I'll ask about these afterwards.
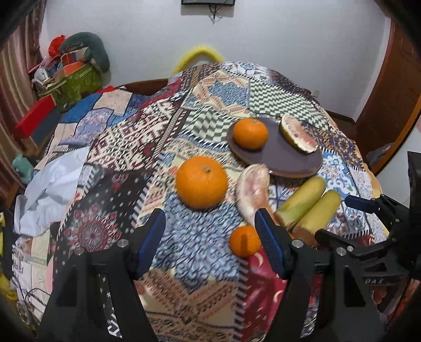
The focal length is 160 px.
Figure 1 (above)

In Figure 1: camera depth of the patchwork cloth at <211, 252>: 16.7 cm
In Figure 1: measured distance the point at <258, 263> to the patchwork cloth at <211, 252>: 5.8 cm
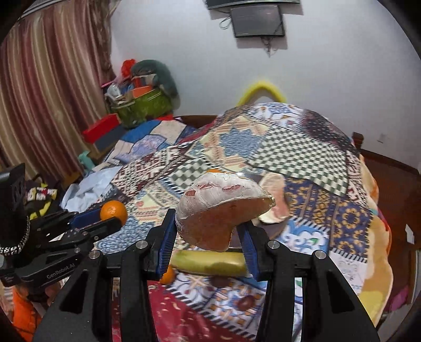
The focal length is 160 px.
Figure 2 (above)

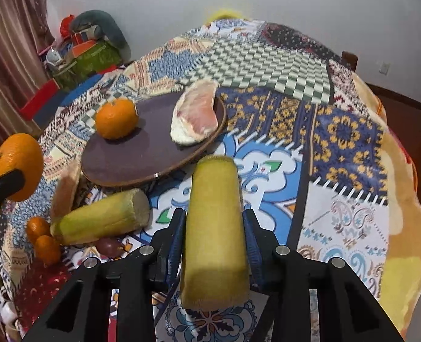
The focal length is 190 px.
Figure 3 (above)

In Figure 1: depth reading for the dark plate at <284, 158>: 28.0 cm
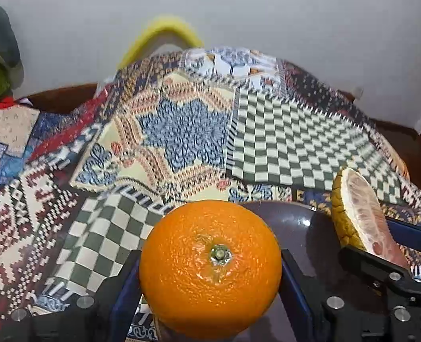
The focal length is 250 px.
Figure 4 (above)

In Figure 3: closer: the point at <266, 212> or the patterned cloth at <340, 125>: the point at <266, 212>
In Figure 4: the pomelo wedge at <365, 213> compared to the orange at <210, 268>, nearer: the orange
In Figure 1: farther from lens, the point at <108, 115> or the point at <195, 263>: the point at <108, 115>
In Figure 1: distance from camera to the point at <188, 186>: 18.0 cm
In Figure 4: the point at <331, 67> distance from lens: 131.1 cm
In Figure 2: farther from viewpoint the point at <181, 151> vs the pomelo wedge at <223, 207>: the point at <181, 151>
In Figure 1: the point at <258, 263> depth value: 16.1 cm
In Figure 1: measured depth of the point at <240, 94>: 43.3 cm
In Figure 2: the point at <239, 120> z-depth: 51.2 cm
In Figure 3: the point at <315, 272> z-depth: 6.3 cm
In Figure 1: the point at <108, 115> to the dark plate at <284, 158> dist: 77.6 cm
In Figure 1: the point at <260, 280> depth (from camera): 14.4 cm
